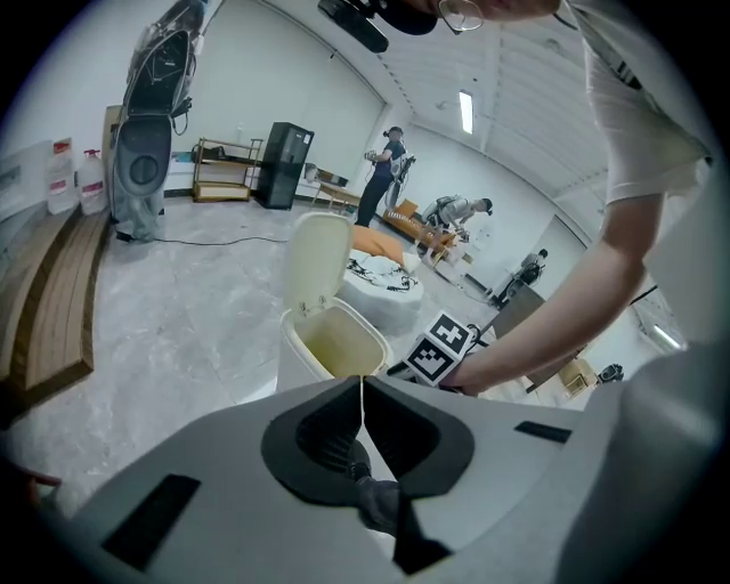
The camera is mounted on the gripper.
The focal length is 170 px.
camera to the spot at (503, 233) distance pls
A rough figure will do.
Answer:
3.2 m
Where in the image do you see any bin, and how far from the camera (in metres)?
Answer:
(299, 354), 0.4 m
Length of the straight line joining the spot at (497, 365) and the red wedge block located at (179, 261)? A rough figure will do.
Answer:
I don't see the red wedge block anywhere in the frame.
